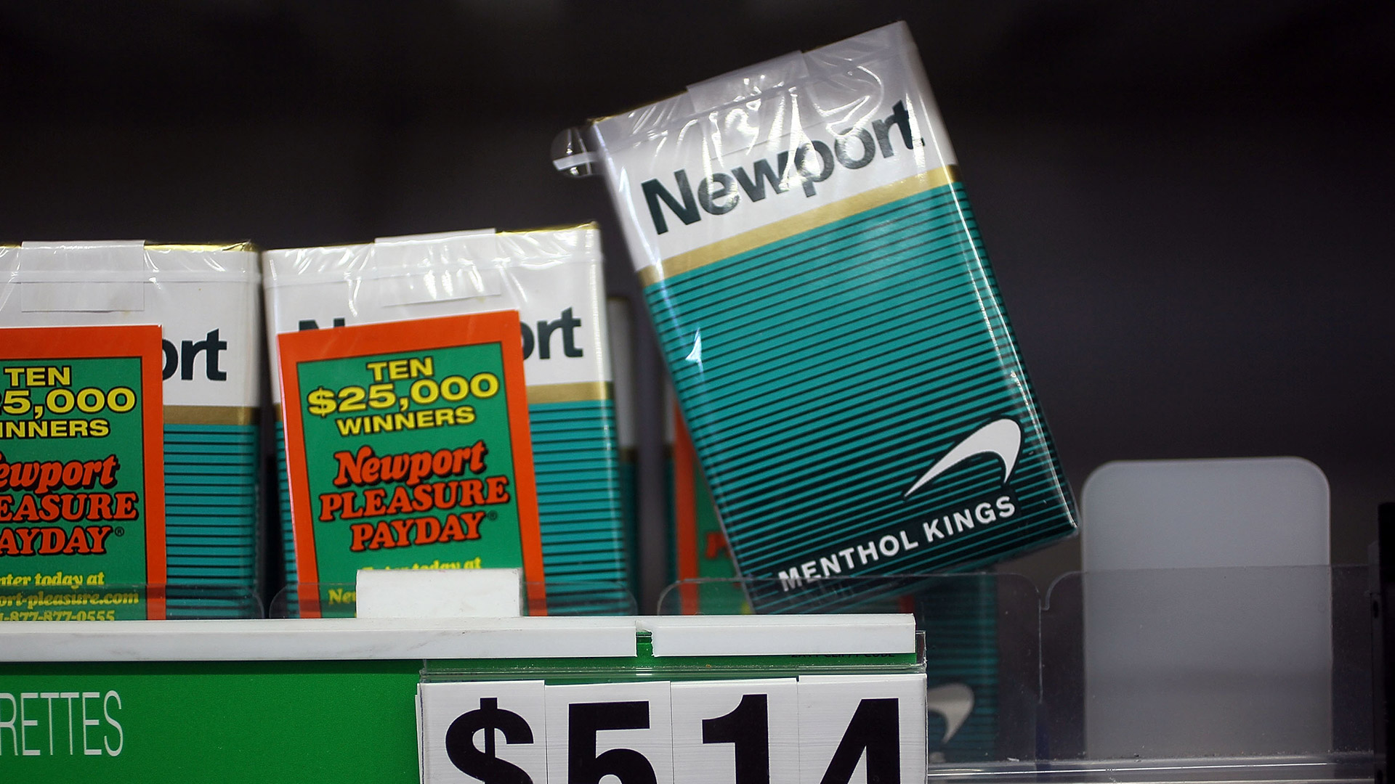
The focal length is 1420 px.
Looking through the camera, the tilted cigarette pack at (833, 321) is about 23 centimetres away.
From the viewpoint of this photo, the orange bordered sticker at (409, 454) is 23 centimetres away.
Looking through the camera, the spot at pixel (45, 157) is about 28 centimetres away.
